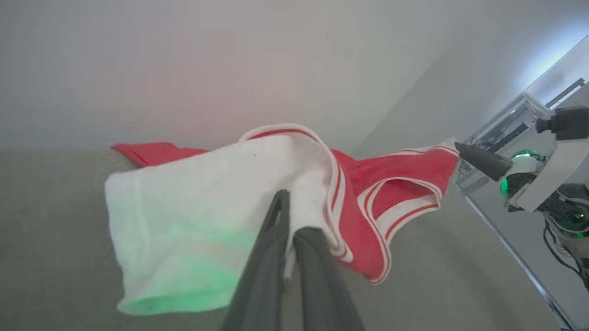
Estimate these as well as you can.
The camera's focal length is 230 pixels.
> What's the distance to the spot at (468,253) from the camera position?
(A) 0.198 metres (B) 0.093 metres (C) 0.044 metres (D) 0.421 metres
D
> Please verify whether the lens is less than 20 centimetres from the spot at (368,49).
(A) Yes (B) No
B
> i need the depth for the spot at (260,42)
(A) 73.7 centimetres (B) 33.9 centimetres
B
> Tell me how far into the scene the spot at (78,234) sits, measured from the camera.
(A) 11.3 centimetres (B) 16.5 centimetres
B
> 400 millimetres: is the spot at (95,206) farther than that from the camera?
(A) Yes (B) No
B
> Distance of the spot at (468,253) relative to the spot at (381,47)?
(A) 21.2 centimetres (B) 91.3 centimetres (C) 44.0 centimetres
C
